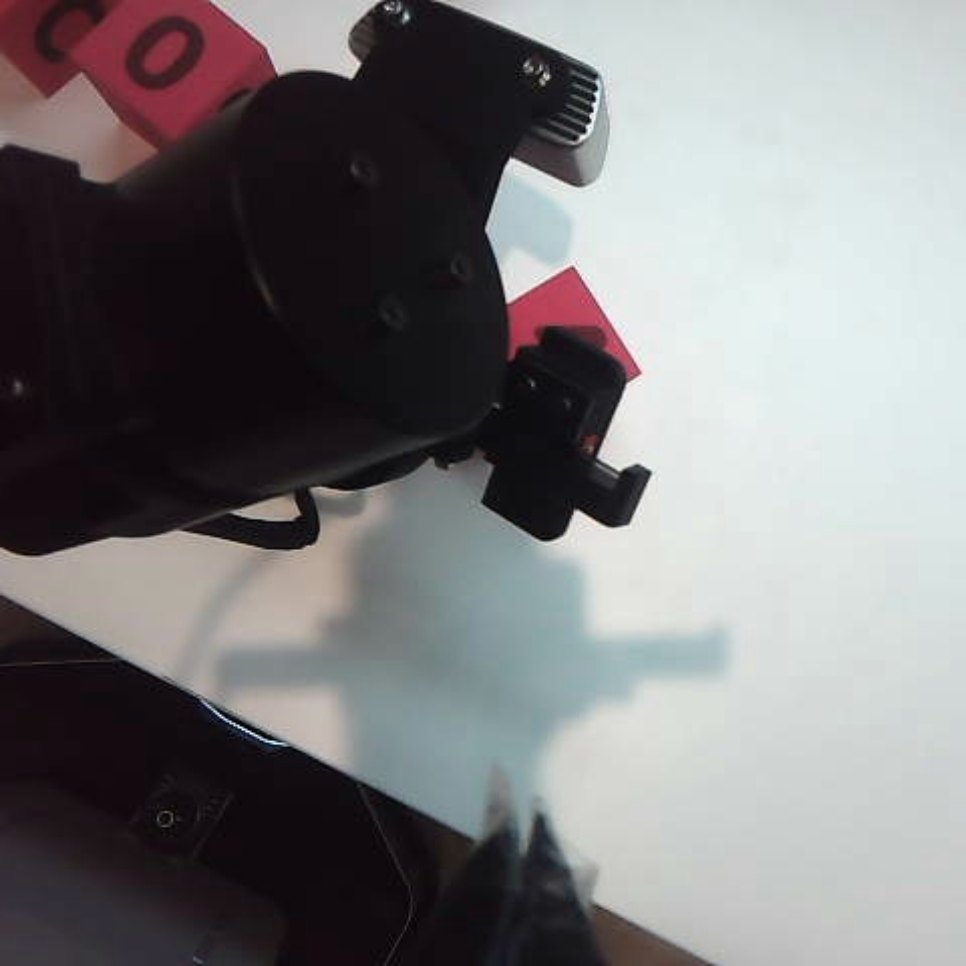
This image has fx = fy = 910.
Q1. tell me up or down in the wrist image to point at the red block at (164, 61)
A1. Up.

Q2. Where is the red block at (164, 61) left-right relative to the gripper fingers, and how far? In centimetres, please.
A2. 16.2 centimetres to the left.

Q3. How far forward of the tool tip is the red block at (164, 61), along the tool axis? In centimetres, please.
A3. 30.7 centimetres.

